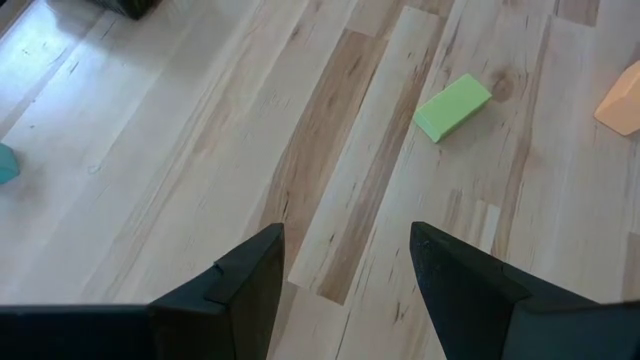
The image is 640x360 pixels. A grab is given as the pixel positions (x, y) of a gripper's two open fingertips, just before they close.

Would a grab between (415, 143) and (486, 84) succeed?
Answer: Yes

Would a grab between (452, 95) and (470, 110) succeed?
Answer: No

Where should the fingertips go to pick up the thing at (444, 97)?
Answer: [[429, 89], [473, 133]]

